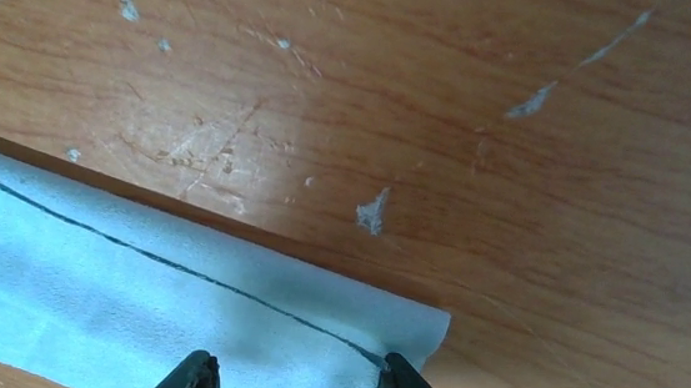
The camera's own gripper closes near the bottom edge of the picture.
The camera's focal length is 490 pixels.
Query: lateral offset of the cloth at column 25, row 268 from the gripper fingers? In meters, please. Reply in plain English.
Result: The horizontal offset in the image from the tool tip to the cloth at column 25, row 268 is 0.062 m to the left.
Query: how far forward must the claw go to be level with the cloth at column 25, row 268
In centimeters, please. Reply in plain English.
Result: The along-axis distance from the fingertips to the cloth at column 25, row 268 works out to 2.0 cm.
